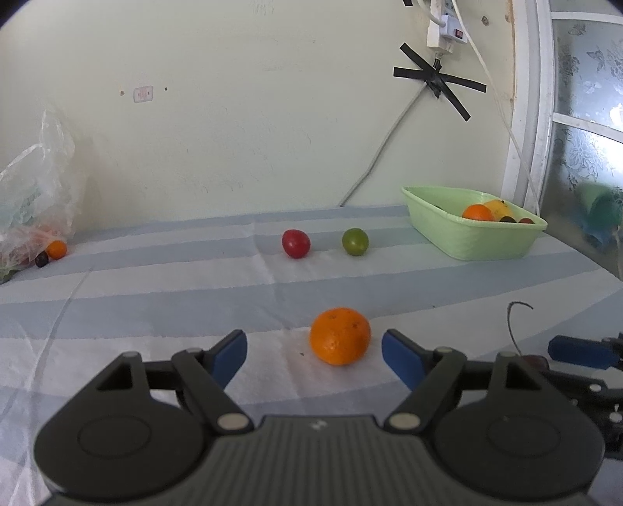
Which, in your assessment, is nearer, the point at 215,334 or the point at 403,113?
the point at 215,334

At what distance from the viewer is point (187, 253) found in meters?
0.30

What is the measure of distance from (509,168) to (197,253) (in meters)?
0.67

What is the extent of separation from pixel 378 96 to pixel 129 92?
40.4 cm

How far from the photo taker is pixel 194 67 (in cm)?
32.7

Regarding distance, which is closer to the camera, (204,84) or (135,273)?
(135,273)

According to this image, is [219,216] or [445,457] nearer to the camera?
[445,457]

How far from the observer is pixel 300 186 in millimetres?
469

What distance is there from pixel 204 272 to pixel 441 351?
229 millimetres

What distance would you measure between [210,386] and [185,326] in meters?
0.14

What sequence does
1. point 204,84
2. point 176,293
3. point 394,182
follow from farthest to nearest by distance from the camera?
point 394,182, point 204,84, point 176,293

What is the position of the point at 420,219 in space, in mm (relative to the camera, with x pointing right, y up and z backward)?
(131, 61, -351)

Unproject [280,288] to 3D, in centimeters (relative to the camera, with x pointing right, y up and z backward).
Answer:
(-3.2, -1.7, -24.6)

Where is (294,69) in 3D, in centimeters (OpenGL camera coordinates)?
(-3.6, 30.5, -36.9)

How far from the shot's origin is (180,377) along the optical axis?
3.06 inches

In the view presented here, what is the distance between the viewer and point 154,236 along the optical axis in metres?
0.36

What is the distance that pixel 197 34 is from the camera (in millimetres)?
299

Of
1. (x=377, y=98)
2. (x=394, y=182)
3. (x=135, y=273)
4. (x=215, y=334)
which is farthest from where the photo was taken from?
(x=394, y=182)

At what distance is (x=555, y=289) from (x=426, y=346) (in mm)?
203

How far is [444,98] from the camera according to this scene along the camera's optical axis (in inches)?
17.53

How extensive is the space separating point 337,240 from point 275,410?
23.5 centimetres

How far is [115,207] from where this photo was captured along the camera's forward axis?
1.277 ft

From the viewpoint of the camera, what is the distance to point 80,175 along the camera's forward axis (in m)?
0.33
